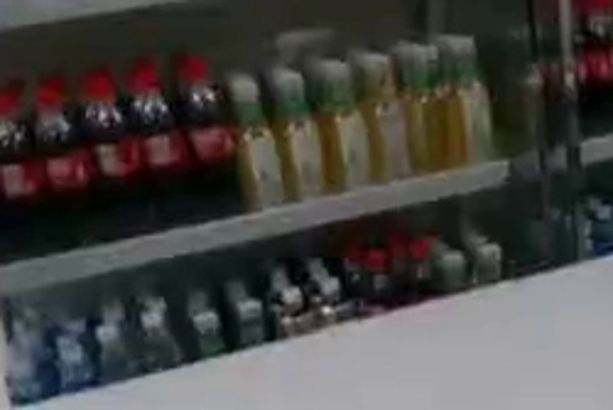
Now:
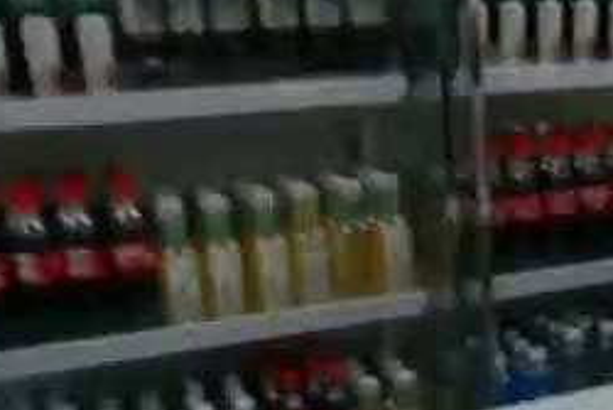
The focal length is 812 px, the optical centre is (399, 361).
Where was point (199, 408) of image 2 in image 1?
[287, 293]
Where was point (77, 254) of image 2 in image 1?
[155, 142]
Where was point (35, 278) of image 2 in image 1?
[117, 170]
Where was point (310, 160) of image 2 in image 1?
[380, 29]
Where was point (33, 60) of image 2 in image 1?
out of view
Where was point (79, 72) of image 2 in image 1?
out of view
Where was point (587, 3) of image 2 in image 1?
out of view
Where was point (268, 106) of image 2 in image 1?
out of view
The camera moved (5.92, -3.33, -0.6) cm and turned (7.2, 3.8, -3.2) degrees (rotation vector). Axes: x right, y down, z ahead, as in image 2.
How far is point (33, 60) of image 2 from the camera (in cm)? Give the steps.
Same point in image 1: out of view, so can't triangulate
Estimated depth ≈ 116.4 cm
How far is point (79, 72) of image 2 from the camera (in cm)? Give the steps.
Same point in image 1: out of view, so can't triangulate
Estimated depth ≈ 121.0 cm
